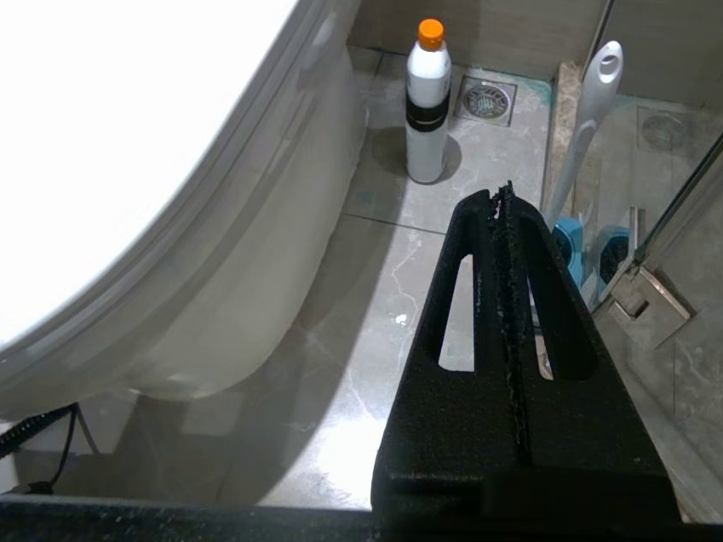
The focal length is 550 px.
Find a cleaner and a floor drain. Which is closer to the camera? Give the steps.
Cleaner: pixel (427, 103), depth ≈ 72.5 cm
Floor drain: pixel (485, 99), depth ≈ 94.9 cm
Comparison: 72.5 < 94.9
Closer to the camera: cleaner
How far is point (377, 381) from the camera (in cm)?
72.2
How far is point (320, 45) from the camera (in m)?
0.477
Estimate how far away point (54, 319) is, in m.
0.319
